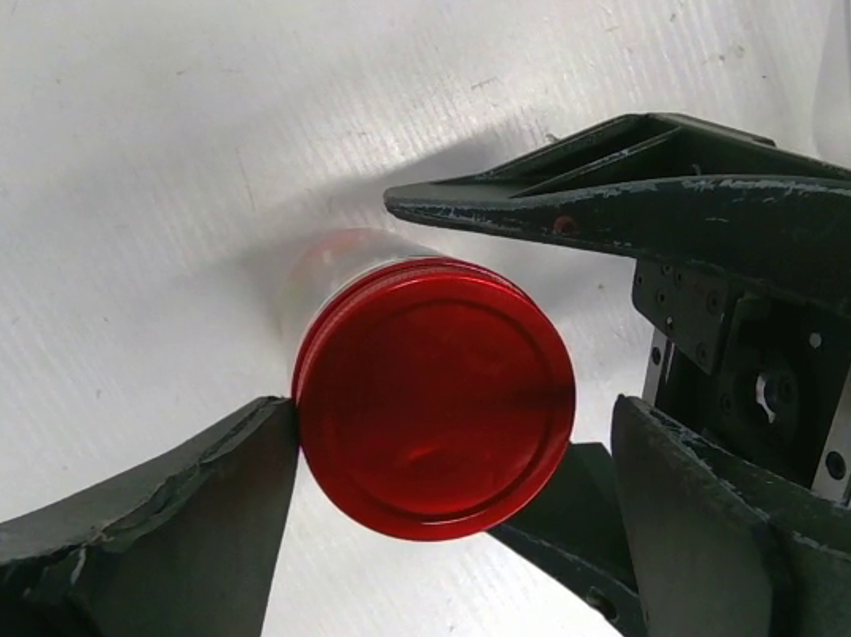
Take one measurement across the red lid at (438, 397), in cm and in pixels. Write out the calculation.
Actual size ~ 6.1 cm
Opposite edges: (298, 426), (573, 371)
Apparent size = sqrt((573 - 298)**2 + (426 - 371)**2) = 280 px
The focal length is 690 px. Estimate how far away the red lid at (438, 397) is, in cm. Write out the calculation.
Distance from the camera = focal length * actual size / apparent size = 690 * 6.1 / 280 = 15.0 cm
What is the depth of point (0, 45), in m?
0.22
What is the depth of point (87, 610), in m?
0.07
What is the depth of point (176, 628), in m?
0.09
